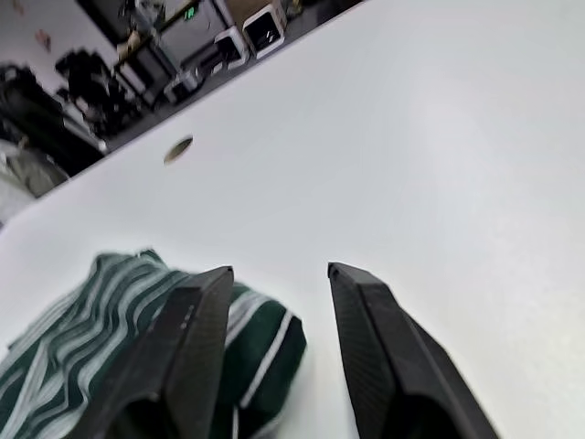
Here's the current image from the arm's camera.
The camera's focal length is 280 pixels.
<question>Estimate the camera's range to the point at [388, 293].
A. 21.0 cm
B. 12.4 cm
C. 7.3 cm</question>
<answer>C. 7.3 cm</answer>
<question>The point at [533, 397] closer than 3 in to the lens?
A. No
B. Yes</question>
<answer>A. No</answer>
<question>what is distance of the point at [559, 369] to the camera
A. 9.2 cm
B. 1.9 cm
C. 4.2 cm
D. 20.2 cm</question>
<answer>A. 9.2 cm</answer>
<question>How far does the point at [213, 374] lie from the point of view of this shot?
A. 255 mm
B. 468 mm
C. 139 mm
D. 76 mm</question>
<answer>D. 76 mm</answer>
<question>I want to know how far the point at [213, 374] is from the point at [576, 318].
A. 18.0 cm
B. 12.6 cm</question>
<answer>B. 12.6 cm</answer>
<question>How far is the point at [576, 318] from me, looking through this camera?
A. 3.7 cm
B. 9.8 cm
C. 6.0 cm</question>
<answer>B. 9.8 cm</answer>
